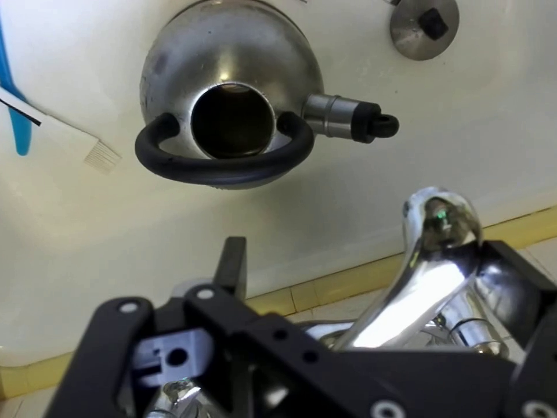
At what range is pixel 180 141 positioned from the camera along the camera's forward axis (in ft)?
1.28

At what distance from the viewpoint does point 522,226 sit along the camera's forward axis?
42.3 centimetres

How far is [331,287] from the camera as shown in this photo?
0.44 meters

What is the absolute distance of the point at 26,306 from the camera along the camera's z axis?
0.49 metres

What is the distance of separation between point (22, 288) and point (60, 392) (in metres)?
0.50

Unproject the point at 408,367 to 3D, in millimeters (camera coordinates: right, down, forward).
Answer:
(28, 34, 91)

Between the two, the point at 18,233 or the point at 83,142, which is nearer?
the point at 83,142

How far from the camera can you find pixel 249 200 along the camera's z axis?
53.4 centimetres

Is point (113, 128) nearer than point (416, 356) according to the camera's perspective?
No

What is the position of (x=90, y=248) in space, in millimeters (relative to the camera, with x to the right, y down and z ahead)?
(-243, 51, 550)

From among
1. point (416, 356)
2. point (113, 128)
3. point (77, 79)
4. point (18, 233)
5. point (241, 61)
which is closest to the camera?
point (416, 356)

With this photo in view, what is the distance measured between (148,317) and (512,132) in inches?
19.41

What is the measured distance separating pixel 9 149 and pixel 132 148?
0.14 meters

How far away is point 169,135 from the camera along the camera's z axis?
374 mm

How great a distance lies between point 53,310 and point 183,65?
0.32 m

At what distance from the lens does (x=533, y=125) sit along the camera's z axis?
1.551 feet

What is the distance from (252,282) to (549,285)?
339 mm

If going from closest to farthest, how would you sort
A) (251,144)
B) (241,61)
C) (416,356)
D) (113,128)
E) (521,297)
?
(416,356) < (521,297) < (241,61) < (251,144) < (113,128)

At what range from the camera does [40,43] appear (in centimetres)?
44.4

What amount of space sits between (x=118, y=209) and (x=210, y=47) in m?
0.27

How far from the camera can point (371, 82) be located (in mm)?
496

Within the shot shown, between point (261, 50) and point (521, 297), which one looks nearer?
point (521, 297)

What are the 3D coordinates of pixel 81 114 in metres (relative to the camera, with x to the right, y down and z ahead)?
(-0.224, -0.108, 0.485)
